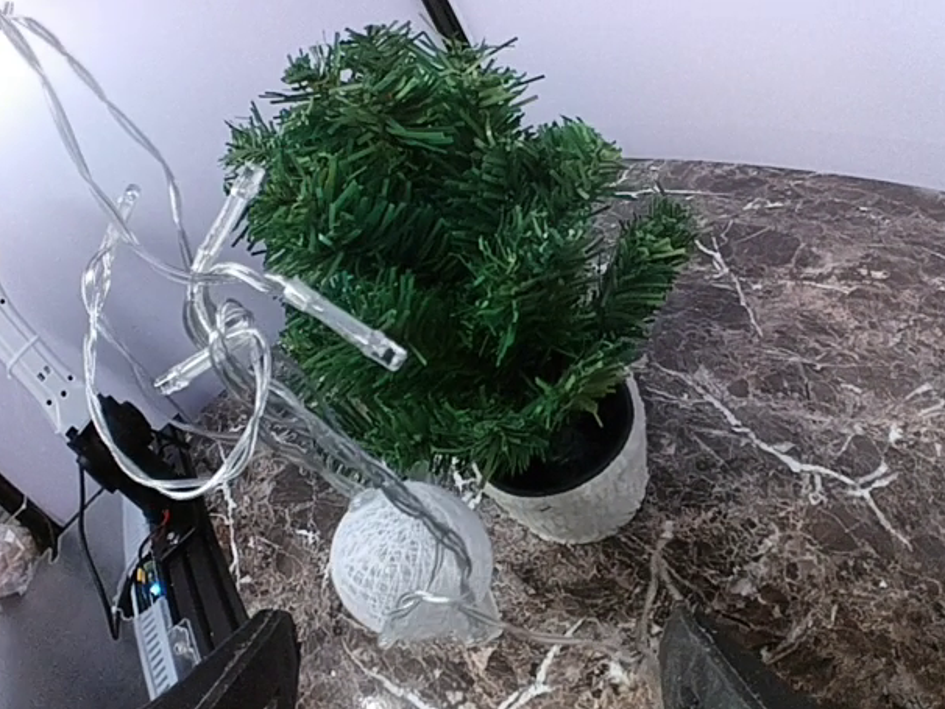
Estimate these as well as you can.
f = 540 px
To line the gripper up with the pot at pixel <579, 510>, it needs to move 53 mm to the right.
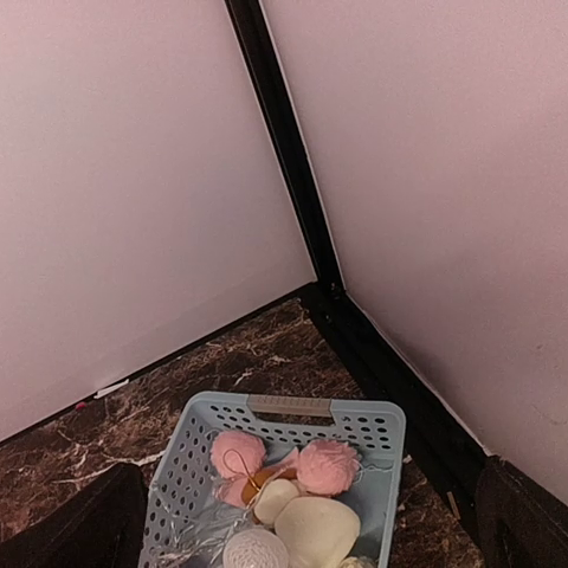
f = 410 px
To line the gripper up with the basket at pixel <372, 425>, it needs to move 52 mm to the right.
